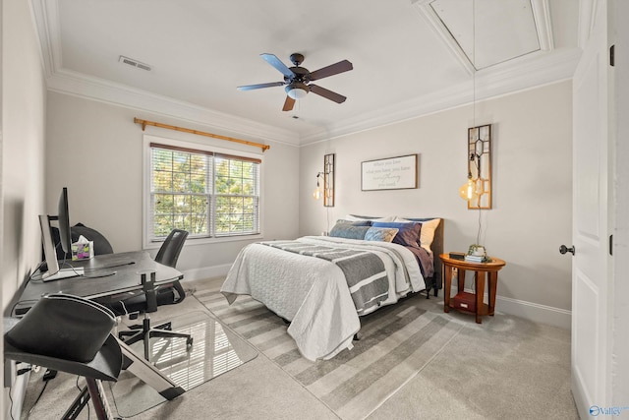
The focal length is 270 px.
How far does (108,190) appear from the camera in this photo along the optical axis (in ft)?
11.4

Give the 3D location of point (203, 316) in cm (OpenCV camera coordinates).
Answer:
(-120, 115, 289)

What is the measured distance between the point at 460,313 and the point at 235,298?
257 cm

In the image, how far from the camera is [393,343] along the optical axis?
236 cm

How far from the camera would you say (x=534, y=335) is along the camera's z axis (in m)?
2.50

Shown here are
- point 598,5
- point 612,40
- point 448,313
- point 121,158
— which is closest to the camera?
point 612,40

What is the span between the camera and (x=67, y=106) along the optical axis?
3.17 m

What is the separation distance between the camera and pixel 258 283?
113 inches

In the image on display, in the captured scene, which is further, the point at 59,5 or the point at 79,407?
the point at 59,5

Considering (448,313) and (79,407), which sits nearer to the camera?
(79,407)

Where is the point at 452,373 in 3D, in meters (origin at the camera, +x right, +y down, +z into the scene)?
(1.01, 1.19, 1.95)

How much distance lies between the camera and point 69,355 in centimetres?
88

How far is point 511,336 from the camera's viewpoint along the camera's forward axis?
2.48 m

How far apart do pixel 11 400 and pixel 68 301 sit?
104 cm

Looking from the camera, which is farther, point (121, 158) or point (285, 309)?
point (121, 158)

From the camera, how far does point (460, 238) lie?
3.42 metres

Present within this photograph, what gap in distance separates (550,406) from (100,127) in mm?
5065

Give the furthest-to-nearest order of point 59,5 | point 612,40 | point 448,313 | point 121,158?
point 121,158 > point 448,313 > point 59,5 > point 612,40

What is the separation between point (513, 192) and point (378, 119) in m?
2.16

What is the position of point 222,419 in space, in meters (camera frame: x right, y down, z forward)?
(-0.53, 1.20, 1.53)

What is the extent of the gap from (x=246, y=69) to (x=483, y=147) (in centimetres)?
294

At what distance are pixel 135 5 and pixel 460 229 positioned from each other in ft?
13.1

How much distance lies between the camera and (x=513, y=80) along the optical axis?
299 centimetres
